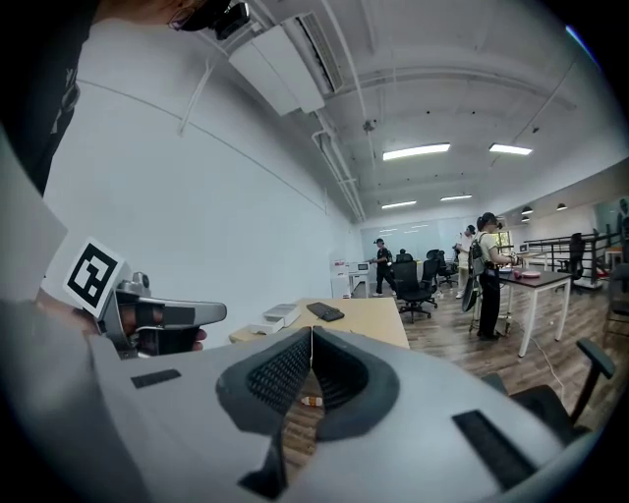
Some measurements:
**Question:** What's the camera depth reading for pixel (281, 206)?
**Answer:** 1.52 meters.

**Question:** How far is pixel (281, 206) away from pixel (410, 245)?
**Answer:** 5.00 meters.

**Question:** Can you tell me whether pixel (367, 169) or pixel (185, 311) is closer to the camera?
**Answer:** Pixel (185, 311).

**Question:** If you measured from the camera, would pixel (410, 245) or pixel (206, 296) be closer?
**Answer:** Pixel (206, 296).

